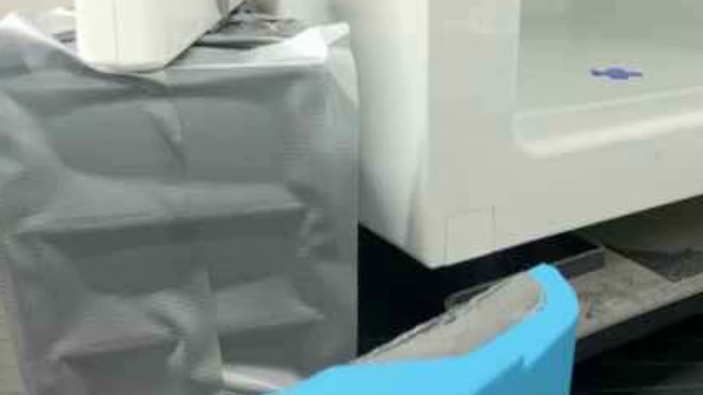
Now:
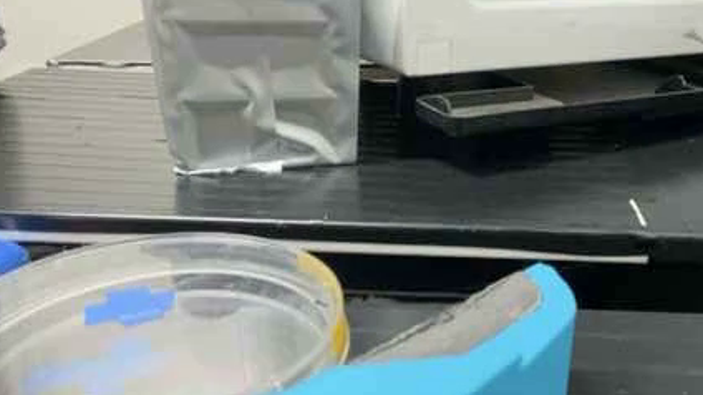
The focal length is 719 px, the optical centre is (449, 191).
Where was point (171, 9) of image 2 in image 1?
[31, 216]
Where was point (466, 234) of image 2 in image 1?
out of view
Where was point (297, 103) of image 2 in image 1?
[257, 335]
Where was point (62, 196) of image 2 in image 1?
out of view
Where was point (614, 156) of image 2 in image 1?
out of view
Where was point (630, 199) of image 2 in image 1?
out of view
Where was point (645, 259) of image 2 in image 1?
out of view
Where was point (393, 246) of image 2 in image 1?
out of view
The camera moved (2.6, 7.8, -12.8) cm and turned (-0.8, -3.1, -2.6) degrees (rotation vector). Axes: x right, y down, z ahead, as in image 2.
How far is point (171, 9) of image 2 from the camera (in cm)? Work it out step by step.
Same point in image 1: (31, 216)
Lens distortion: small
Without the rotation = (31, 216) rotated by (0.8, 3.1, 2.6) degrees = (81, 188)
Disparity in y = 188 - 9 = 179 px
Pixels from centre = 188 - 191 = -3 px
Depth = (focal length * move down - pixels from centre * move ahead) / disparity = (719 * 7.8 - (-3) * (-12.8)) / 179 = (5608.2 - 38.4) / 179 = 5569.8 / 179 = 31.1 cm
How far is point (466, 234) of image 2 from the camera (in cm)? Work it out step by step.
Same point in image 1: out of view, so can't triangulate
Depth ≈ 29.0 cm
